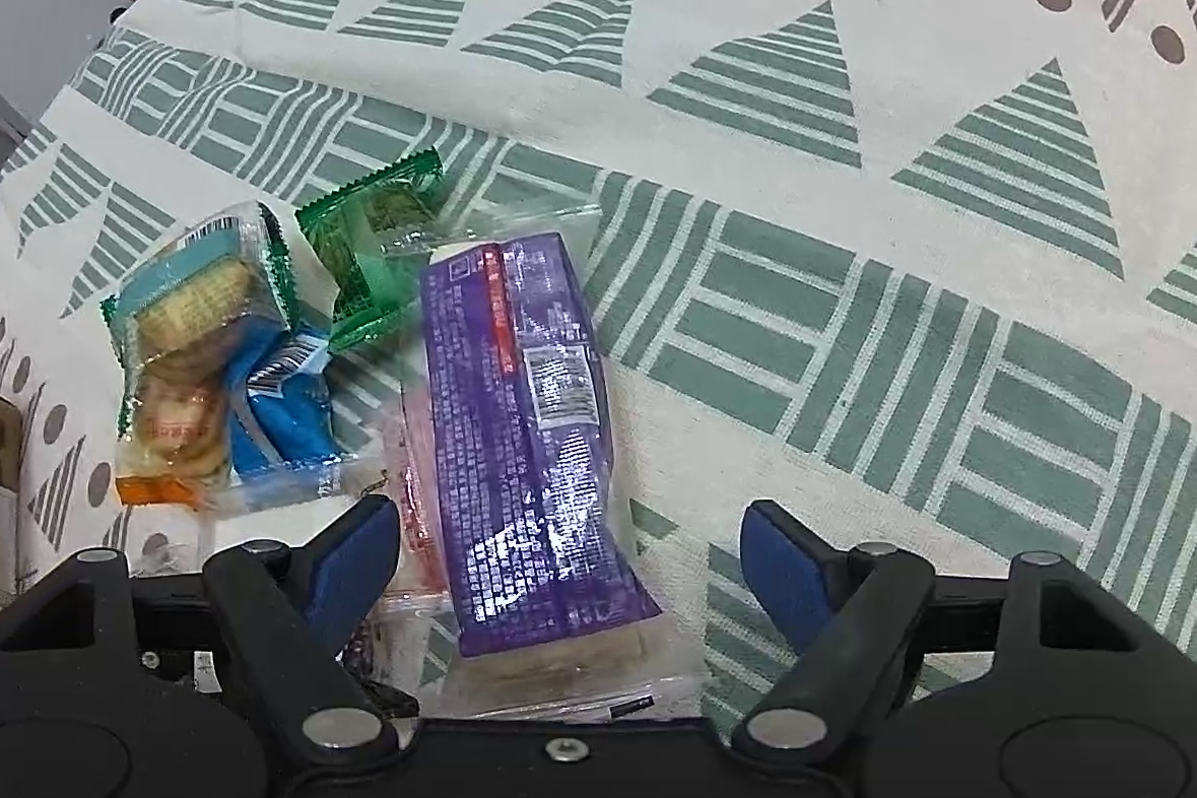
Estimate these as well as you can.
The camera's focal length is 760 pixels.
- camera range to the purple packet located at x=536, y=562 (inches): 6
